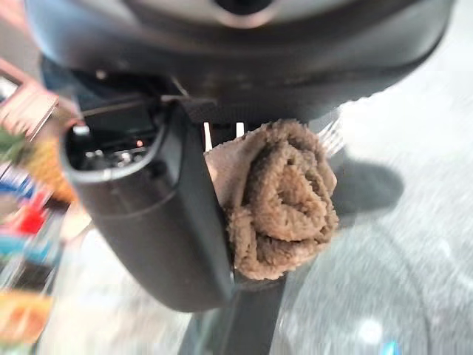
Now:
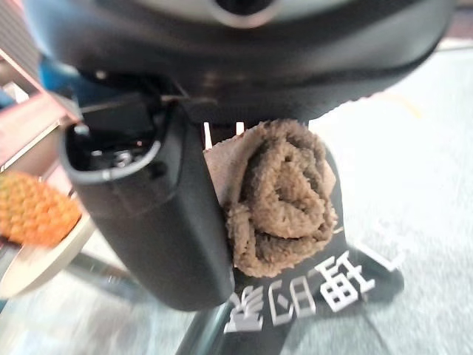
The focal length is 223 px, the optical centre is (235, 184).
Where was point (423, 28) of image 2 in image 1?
on the gripper
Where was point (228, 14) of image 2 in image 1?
on the gripper
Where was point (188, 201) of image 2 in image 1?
on the gripper
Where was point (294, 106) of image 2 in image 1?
on the gripper
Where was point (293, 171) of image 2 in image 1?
moved
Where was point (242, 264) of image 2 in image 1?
on the gripper
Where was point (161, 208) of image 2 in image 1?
on the gripper
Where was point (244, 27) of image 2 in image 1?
on the gripper
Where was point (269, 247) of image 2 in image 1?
moved
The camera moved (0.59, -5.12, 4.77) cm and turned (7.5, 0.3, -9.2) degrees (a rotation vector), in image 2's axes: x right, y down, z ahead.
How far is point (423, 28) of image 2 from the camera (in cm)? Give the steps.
Match in image 1: it moves with the camera, so can't triangulate
Estimated depth ≈ 4.6 cm
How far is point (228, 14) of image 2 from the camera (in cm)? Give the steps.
Match in image 1: it moves with the camera, so can't triangulate
Estimated depth ≈ 4.3 cm
